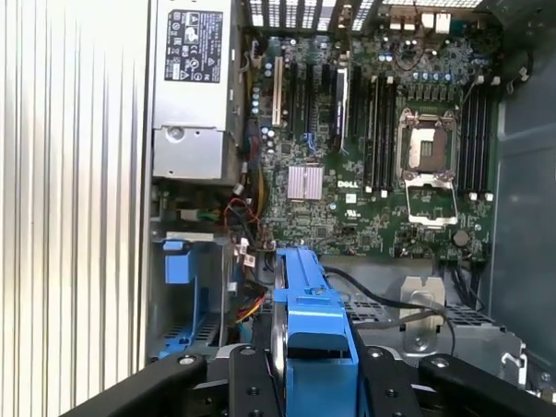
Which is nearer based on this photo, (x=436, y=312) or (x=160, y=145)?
(x=160, y=145)

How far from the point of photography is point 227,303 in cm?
35.9

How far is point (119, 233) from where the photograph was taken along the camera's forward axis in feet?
1.657

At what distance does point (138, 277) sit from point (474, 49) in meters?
0.493

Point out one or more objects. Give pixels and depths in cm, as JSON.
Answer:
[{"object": "blue bracket", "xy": [311, 315], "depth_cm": 11.1}]

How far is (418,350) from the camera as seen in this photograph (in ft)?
1.301

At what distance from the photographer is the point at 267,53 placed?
478 mm

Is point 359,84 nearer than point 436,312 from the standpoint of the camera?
No

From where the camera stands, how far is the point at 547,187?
39.0 centimetres

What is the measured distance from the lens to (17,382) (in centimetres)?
50.2

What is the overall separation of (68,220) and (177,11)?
1.080 feet

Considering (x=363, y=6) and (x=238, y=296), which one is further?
(x=363, y=6)

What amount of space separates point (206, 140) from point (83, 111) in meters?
0.267

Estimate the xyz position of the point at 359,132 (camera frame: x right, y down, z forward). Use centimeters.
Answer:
(10.5, -9.9, 47.9)

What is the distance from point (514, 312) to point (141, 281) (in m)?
0.421

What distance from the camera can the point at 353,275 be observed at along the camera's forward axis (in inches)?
19.34

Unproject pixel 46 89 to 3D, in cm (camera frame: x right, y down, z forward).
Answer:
(-32.0, -16.5, 50.0)

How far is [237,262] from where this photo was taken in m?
0.422
